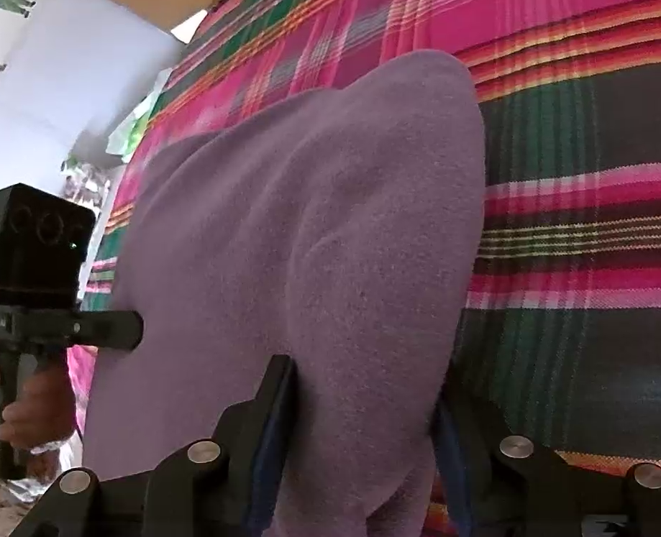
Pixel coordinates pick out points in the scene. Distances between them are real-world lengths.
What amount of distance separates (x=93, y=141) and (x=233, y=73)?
55.59 inches

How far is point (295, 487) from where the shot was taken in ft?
0.323

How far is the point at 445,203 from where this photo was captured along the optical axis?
102 millimetres

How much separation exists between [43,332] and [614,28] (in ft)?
0.912

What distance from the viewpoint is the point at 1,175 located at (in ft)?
4.122

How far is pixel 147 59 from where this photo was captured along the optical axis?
1.541 m

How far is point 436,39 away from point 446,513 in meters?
0.189

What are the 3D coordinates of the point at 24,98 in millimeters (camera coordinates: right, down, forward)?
(-1146, -603, 1260)

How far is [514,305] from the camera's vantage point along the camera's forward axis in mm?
118

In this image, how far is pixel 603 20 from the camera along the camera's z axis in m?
0.117

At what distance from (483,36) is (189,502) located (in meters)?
0.187

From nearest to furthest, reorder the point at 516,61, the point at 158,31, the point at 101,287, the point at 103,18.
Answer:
the point at 516,61, the point at 101,287, the point at 103,18, the point at 158,31

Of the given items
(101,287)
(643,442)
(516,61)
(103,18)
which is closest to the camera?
(643,442)

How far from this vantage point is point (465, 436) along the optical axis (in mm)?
81

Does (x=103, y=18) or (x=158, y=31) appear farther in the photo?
(x=158, y=31)

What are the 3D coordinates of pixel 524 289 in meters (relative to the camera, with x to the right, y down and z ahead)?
(0.055, 0.006, 0.117)

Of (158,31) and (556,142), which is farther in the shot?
(158,31)

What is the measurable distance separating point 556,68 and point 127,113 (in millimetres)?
1756

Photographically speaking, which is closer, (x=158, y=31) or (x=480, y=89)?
(x=480, y=89)

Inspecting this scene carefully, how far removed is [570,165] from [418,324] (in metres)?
0.070

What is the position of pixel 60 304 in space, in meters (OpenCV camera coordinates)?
(-0.172, 0.024, 0.243)

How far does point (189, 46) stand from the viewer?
549 millimetres

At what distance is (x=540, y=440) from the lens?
99mm
